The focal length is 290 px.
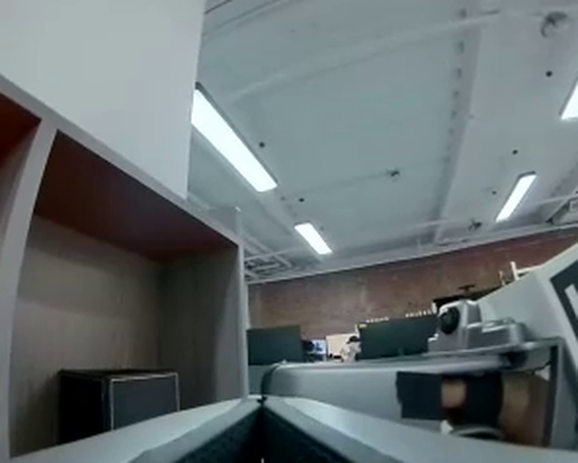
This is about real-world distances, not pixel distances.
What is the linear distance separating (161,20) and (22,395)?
2.455ft

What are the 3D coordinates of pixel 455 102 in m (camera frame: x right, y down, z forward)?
(1.421, -1.109, 2.293)

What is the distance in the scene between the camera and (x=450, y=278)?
4.43 meters

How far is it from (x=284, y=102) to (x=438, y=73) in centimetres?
119.0

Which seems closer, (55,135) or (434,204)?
(55,135)

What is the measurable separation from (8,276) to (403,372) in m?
0.19

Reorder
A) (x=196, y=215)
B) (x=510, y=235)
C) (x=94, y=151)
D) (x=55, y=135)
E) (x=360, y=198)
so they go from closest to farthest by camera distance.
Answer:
(x=55, y=135) < (x=94, y=151) < (x=196, y=215) < (x=360, y=198) < (x=510, y=235)

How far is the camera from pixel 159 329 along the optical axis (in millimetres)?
356

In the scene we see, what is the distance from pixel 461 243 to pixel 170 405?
522.0 centimetres

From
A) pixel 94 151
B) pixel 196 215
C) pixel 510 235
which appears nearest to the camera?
pixel 94 151

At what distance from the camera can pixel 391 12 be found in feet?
5.17

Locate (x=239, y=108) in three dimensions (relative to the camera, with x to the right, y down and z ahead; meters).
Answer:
(-0.370, -0.958, 2.192)

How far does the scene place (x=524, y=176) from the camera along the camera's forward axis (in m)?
2.74

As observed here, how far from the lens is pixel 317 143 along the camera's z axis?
268.9cm

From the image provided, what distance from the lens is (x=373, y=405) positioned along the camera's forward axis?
0.341 feet

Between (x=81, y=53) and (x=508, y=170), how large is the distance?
13.944ft

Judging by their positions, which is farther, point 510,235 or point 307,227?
point 510,235

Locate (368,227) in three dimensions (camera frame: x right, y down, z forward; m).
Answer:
(1.201, -0.070, 4.442)

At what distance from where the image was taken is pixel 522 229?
434.3 cm

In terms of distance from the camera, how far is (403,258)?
4.64 m

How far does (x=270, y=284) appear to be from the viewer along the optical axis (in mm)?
5073

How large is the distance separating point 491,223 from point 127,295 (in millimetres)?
5009
